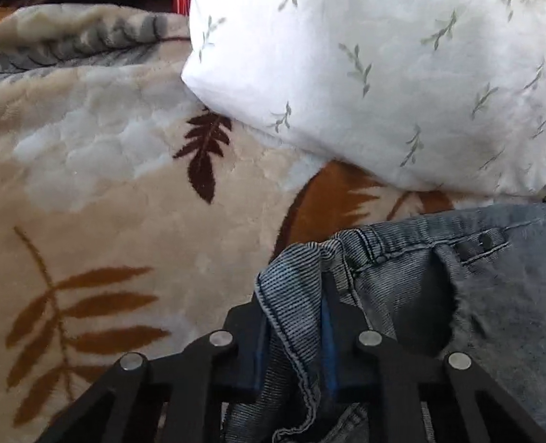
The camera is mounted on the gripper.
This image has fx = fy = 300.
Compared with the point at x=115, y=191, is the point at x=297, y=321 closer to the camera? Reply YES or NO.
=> YES.
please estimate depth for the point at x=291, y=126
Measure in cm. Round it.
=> 15
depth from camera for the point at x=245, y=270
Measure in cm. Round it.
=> 14
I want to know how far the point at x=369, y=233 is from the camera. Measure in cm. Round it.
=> 14
